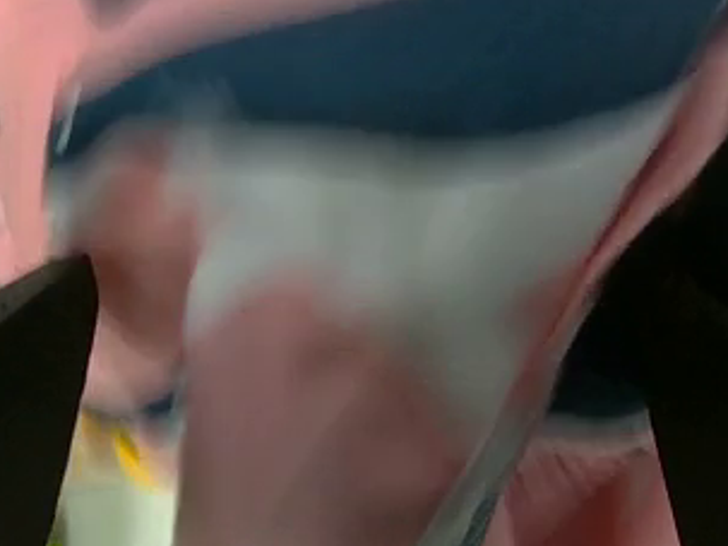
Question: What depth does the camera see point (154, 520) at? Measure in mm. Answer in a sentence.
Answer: Seen from the camera, point (154, 520) lies at a depth of 387 mm.

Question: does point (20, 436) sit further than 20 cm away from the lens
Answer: no

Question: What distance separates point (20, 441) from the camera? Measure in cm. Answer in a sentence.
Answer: From the viewpoint of this photo, point (20, 441) is 12.6 cm away.

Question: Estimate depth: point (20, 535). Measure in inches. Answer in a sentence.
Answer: Point (20, 535) has a depth from the camera of 5.0 in.

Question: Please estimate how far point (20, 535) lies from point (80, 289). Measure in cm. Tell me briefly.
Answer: Straight-line distance, point (20, 535) to point (80, 289): 3.8 cm.

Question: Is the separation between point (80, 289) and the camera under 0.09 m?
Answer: no

